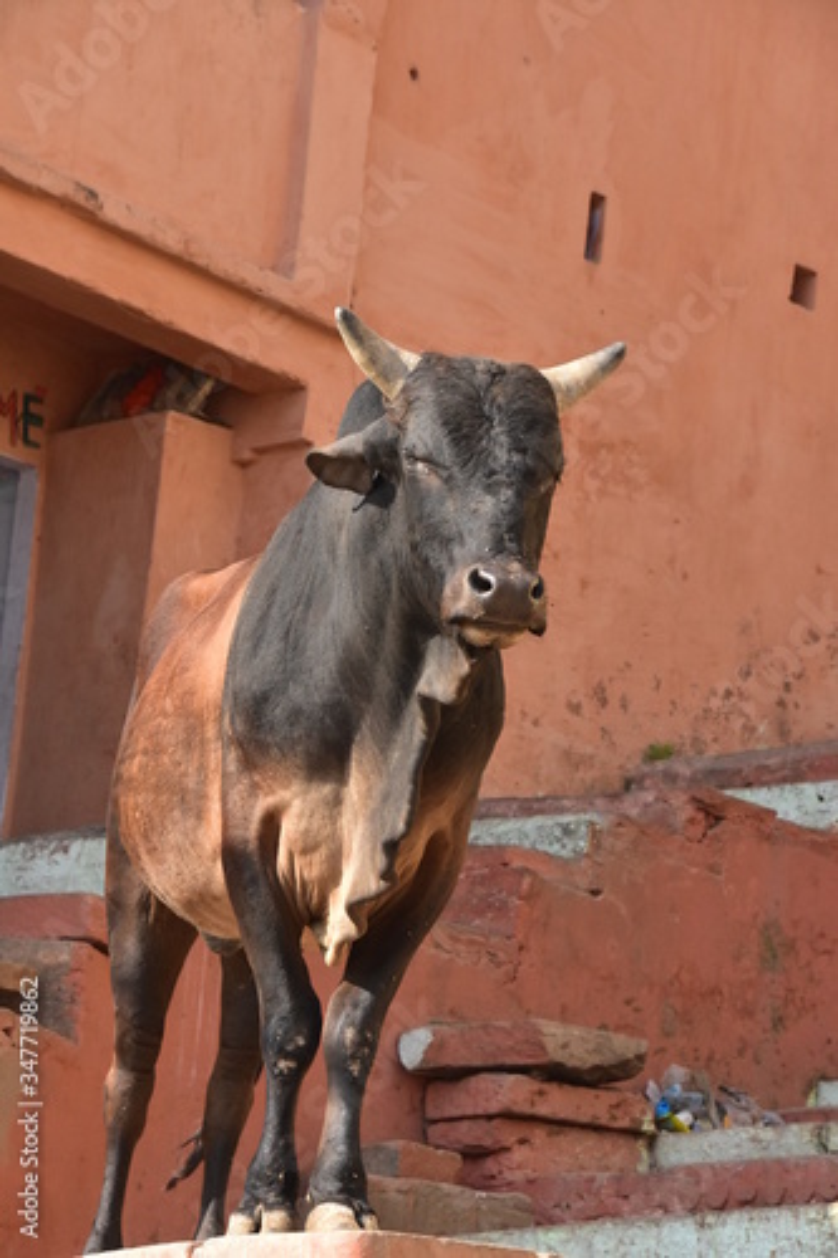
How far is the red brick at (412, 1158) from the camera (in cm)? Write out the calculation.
Endpoints: (362, 1156), (462, 1164)
Physical size ≈ 35.6 cm
Size in the image = √((462 − 362)² + (1164 − 1156)²) = 100 px
Focal length ≈ 2790 px
Distance = focal length × physical size ÷ size in the image = 2790 × 35.6 ÷ 100 = 993.2 cm
